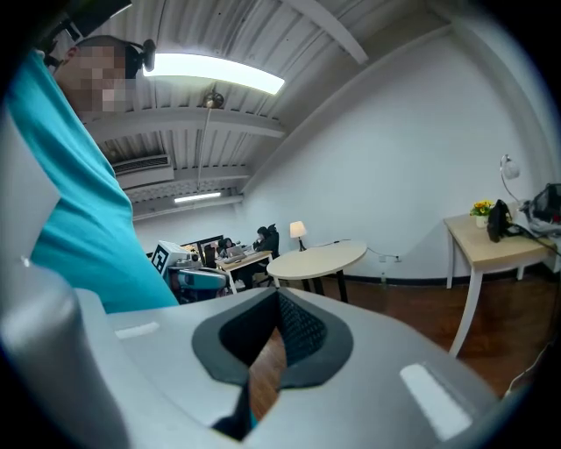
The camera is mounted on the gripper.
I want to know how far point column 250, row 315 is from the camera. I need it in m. about 0.07 meters
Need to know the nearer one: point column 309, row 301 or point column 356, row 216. point column 309, row 301
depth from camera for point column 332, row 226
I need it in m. about 2.16 meters
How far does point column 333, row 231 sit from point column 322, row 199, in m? about 0.60 meters
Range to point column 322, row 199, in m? about 2.27 meters
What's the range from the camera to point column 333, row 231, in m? about 2.15 meters
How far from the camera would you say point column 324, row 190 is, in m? about 2.19 meters
